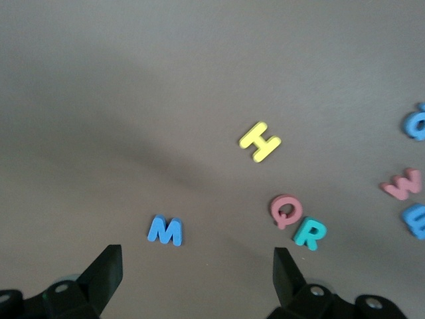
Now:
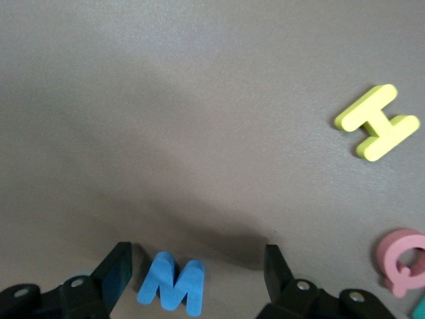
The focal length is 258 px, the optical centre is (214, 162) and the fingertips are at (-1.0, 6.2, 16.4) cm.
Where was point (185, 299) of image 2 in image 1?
[172, 237]
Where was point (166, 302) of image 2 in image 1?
[162, 239]
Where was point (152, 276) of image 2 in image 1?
[153, 226]
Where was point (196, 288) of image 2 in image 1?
[177, 231]
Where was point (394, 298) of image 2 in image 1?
[279, 230]
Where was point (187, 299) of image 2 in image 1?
[173, 237]
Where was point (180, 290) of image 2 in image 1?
[169, 233]
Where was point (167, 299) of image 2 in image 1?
[163, 238]
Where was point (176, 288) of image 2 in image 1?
[167, 232]
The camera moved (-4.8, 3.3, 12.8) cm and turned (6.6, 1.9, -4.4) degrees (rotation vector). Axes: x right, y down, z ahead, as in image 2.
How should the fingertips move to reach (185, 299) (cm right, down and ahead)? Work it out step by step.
Match in image 1: (172, 237)
Lens distortion: small
Without the rotation = (172, 237) rotated by (-6.6, -1.9, 4.4) degrees = (154, 267)
Parallax in y = 267 - 299 = -32 px
Pixels from centre = 267 - 162 = 105 px
Depth = (focal length * move down - pixels from centre * move ahead) / parallax = (258 * 3.3 - 105 * 12.8) / (-32) = (851.4 - 1344) / (-32) = -492.6 / (-32) = 15.4 cm
Right of the camera = (x - centre x) * depth / focal length = (185 - 214) * 15.4 / 258 = -1.7 cm
Down from the camera = (y - centre y) * depth / focal length = (299 - 162) * 15.4 / 258 = 8.2 cm
From the fingertips = (right, down, depth) - fingertips = (-1.7, 8.2, 15.4) - (-1.0, 6.2, 16.4) = (-0.7, 2.0, -1.0) cm
If I closed now, would that point be between the fingertips? no
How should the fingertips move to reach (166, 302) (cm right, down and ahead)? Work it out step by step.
Match in image 1: (162, 239)
Lens distortion: small
Without the rotation = (162, 239) rotated by (-6.6, -1.9, 4.4) degrees = (143, 269)
Parallax in y = 269 - 302 = -33 px
Pixels from centre = 269 - 162 = 107 px
Depth = (focal length * move down - pixels from centre * move ahead) / parallax = (258 * 3.3 - 107 * 12.8) / (-33) = (851.4 - 1369.6) / (-33) = -518.2 / (-33) = 15.7 cm
Right of the camera = (x - centre x) * depth / focal length = (166 - 214) * 15.7 / 258 = -2.9 cm
Down from the camera = (y - centre y) * depth / focal length = (302 - 162) * 15.7 / 258 = 8.5 cm
From the fingertips = (right, down, depth) - fingertips = (-2.9, 8.5, 15.7) - (-1.0, 6.2, 16.4) = (-1.9, 2.3, -0.7) cm
If I closed now, would that point be between the fingertips? no
